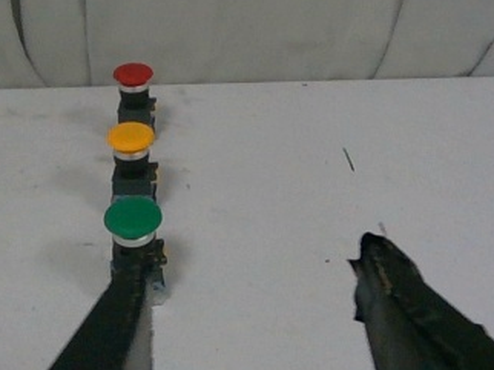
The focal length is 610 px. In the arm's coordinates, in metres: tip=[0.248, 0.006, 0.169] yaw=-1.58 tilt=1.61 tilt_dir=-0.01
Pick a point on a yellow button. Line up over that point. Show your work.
Yellow button: pixel (128, 137)
Where the gripper would land: below the image
Offset right in the image ≈ -0.052 m
Offset up in the image ≈ 0.346 m
Image right, in the arm's axes = (cos(yaw), sin(yaw)) = (cos(-1.58), sin(-1.58)) = (-0.009, -1.000)
Image up, in the arm's axes = (-sin(yaw), cos(yaw)) = (1.000, -0.009)
Move = offset right * image right + offset up * image up = -0.052 * (-0.009, -1.000) + 0.346 * (1.000, -0.009) = (0.346, 0.049) m
New position = tip + move = (0.248, 0.006) + (0.346, 0.049) = (0.594, 0.055) m
Distance to move = sqrt(0.346^2 + 0.049^2) = 0.349 m
Lined up already (within 0.02 m)? 0.349 >= 0.02, so no
